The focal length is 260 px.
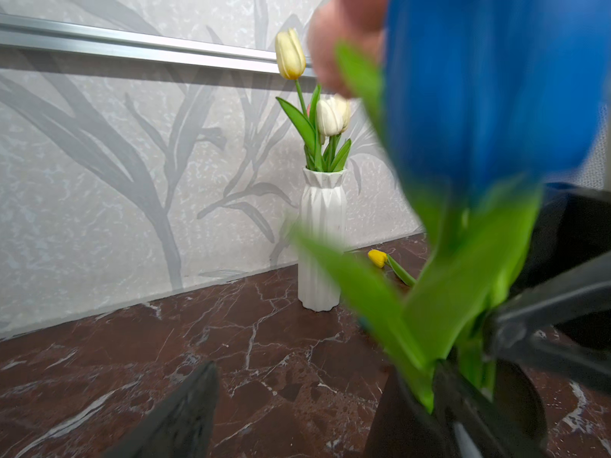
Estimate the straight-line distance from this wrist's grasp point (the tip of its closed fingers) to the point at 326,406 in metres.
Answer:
0.286

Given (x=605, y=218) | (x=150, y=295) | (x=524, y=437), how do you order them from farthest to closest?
1. (x=150, y=295)
2. (x=605, y=218)
3. (x=524, y=437)

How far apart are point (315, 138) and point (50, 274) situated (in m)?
0.489

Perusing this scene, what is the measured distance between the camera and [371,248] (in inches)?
26.71

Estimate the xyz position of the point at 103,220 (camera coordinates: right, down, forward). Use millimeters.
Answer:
(-341, -14, 467)

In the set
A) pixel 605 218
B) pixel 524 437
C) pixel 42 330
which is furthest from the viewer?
pixel 42 330

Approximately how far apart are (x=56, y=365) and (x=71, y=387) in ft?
0.173

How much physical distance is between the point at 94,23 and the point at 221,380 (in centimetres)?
49.1

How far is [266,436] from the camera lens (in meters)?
0.302

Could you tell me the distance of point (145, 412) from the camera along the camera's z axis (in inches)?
12.94

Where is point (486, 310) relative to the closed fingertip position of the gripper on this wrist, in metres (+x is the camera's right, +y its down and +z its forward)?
(0.060, -0.023, -0.005)

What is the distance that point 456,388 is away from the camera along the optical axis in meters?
0.074

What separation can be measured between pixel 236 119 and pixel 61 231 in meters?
0.333

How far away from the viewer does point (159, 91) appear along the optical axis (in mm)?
432

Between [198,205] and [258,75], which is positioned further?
[198,205]

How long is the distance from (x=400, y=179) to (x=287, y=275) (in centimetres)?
51.3

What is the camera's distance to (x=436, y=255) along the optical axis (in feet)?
0.296

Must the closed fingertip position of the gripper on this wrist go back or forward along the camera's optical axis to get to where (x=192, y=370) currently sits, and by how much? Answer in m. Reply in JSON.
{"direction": "forward", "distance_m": 0.284}

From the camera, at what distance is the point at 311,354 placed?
395mm

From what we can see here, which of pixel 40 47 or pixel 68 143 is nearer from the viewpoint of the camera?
pixel 40 47

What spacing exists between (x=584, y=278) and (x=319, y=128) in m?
0.308

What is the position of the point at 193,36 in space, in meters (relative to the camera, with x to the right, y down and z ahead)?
(-0.175, -0.286, 0.422)

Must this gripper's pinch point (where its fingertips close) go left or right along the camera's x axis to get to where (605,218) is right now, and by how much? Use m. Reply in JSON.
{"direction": "right", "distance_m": 0.130}

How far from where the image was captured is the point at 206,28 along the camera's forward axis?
425 millimetres

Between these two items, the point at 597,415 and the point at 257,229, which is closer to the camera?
the point at 597,415

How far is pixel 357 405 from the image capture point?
0.328m

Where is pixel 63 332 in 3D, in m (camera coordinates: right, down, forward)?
(-0.382, 0.154, 0.441)
